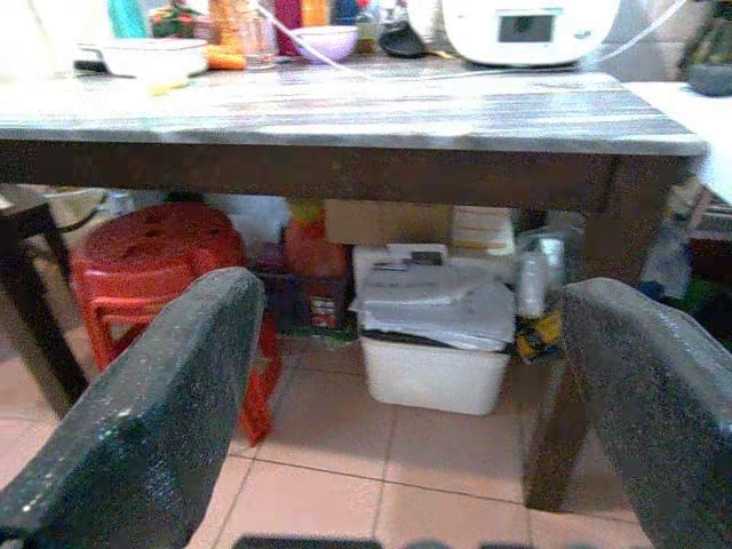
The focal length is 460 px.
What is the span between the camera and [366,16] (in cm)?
100.9

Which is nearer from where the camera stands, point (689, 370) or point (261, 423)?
point (689, 370)

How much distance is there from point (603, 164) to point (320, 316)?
2.953ft

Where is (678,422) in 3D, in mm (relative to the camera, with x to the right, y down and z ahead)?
(44, 22, 66)

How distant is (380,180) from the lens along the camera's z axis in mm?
554

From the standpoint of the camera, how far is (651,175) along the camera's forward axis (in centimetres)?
49.5

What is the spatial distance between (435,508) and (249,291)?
35.98 inches

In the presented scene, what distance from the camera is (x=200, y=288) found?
0.086 meters

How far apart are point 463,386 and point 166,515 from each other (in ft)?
3.224

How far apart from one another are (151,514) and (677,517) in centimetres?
7.4

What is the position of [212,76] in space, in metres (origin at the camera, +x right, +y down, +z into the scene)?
(-0.294, -0.361, 0.878)

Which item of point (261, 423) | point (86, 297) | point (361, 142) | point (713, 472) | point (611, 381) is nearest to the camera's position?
point (713, 472)

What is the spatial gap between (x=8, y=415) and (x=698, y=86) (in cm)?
151.8

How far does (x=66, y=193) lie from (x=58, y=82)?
0.442 meters

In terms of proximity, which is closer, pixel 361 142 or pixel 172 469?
pixel 172 469

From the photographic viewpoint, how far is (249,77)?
33.44 inches

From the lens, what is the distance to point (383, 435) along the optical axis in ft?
3.327

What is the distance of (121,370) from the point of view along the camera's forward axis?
0.065 m

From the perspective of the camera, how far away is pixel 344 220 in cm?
110.9

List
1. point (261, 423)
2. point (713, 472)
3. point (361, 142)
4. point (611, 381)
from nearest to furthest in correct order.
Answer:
point (713, 472) → point (611, 381) → point (361, 142) → point (261, 423)

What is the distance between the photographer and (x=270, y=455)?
38.69 inches

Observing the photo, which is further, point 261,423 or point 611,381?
point 261,423

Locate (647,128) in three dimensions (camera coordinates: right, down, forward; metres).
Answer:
(0.293, -0.144, 0.484)
